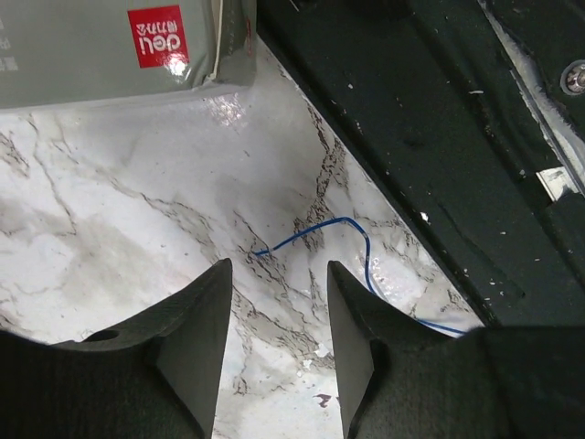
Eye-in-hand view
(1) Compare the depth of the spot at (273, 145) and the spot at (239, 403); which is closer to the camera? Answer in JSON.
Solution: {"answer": "spot at (273, 145)"}
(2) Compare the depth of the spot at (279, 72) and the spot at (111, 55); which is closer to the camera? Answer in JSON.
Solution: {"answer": "spot at (111, 55)"}
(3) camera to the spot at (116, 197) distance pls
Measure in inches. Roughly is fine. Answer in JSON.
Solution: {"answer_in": 6}
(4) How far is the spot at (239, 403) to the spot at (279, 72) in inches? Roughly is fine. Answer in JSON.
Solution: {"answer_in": 7}
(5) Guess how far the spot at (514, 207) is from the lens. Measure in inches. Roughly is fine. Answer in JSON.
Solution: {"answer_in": 6}
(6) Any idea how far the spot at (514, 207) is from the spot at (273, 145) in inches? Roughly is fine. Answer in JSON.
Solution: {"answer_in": 4}
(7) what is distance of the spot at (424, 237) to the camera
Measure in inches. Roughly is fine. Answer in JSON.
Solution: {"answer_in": 6}
